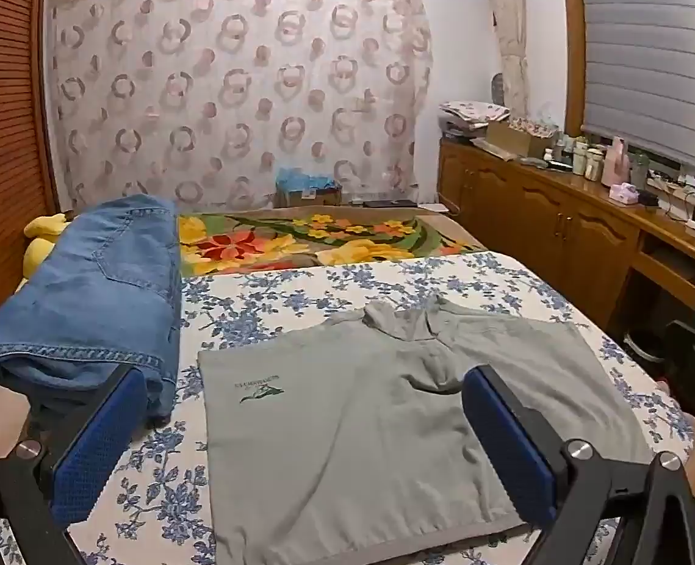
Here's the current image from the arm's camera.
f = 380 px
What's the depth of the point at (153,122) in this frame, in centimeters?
172.9 cm

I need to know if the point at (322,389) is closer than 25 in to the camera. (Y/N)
Y

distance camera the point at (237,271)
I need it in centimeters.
106.8 cm

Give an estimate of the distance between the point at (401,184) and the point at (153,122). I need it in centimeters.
152.3 cm

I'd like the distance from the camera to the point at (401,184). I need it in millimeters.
2296 mm

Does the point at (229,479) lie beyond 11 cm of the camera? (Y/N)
Y

